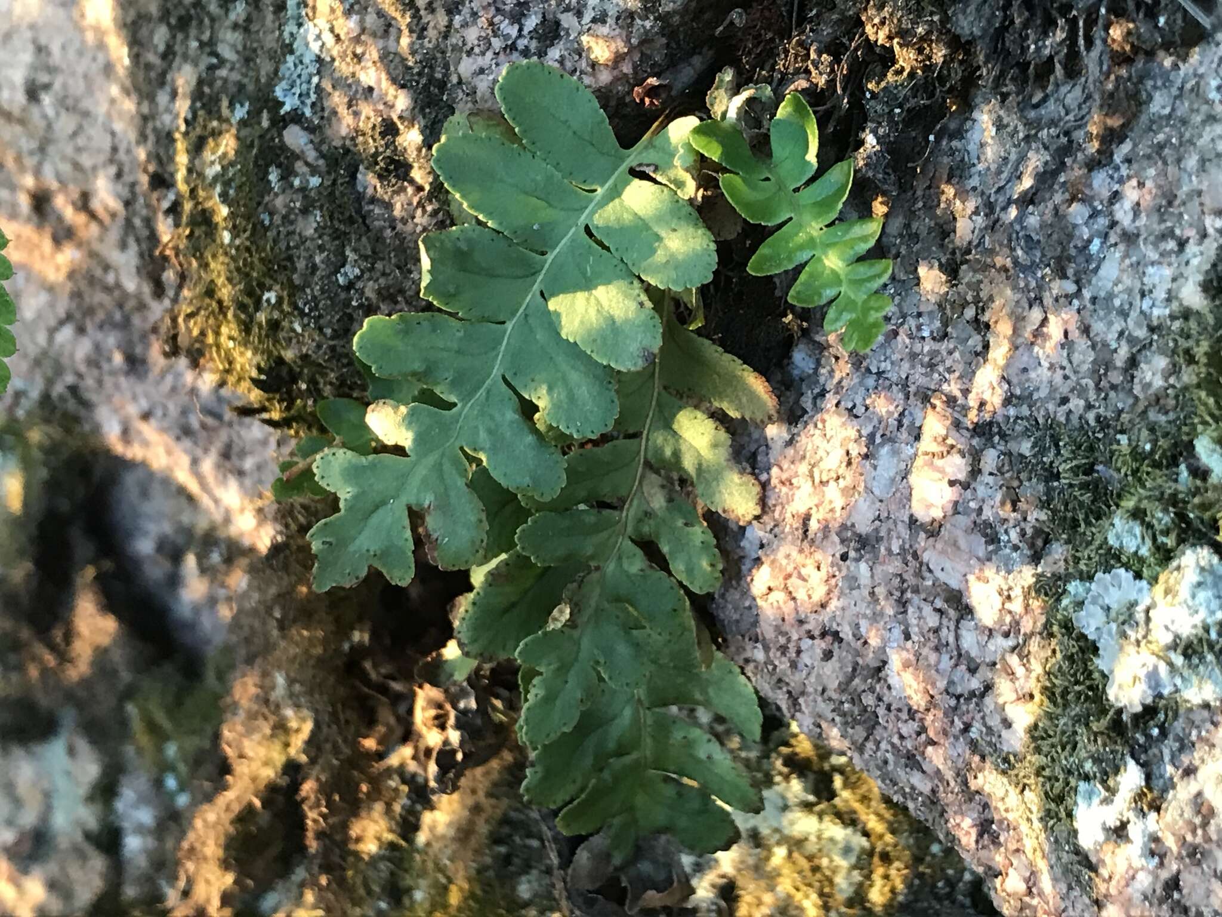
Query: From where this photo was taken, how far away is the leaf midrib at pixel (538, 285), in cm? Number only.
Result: 21
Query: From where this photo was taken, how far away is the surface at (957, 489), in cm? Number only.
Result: 20
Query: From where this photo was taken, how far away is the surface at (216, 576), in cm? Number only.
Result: 31
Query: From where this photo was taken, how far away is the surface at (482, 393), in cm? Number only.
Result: 21
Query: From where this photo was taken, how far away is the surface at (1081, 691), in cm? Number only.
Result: 19
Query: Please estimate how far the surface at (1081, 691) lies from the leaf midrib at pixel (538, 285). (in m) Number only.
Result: 0.11
